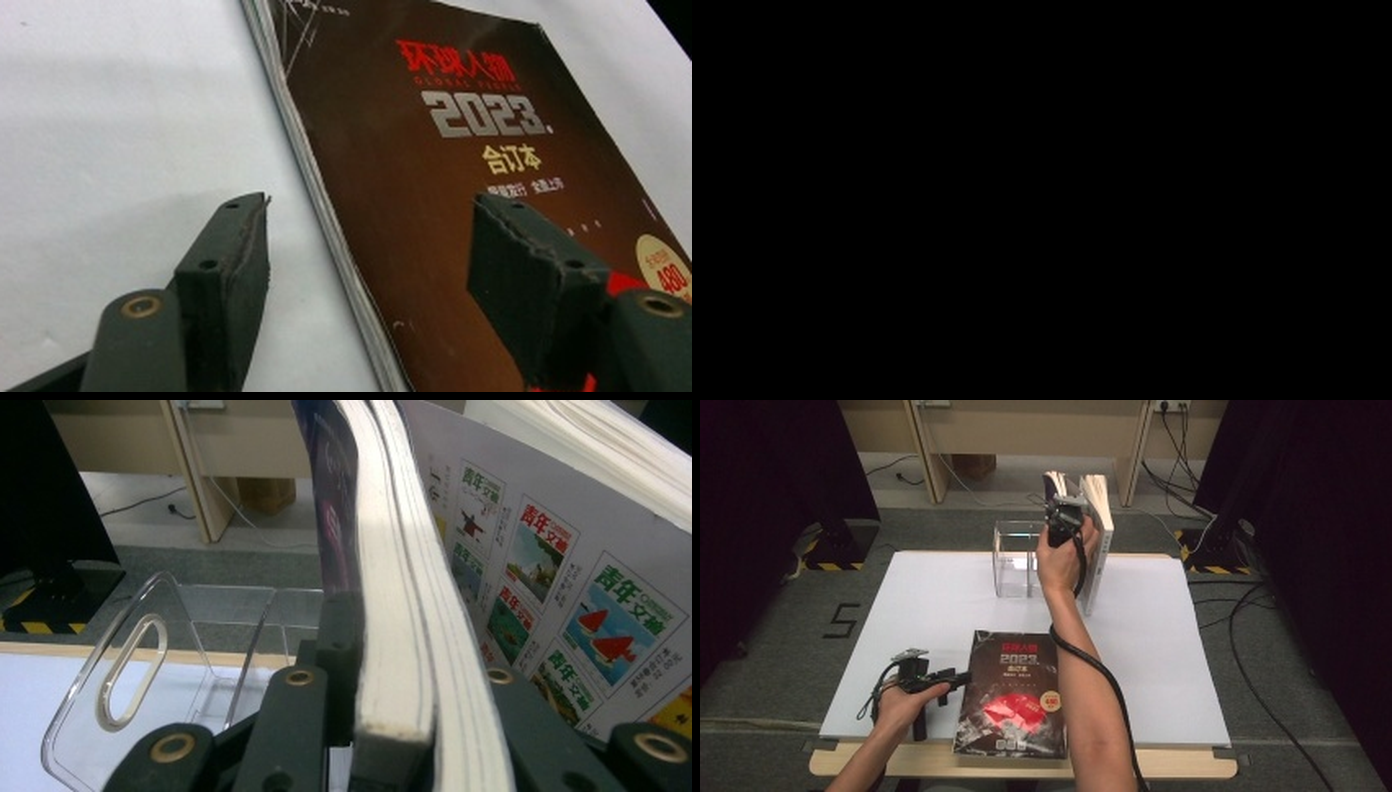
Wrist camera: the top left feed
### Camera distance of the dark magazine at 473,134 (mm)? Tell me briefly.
Depth: 189 mm.

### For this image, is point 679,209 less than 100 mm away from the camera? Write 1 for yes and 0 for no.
0

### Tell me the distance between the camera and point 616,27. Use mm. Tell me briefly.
396 mm from the camera.

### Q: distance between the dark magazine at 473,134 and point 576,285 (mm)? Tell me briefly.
Roughly 129 mm in a straight line.

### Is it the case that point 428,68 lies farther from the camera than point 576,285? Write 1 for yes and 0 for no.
1

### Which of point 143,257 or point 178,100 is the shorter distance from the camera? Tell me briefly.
Point 143,257, by the look of it.

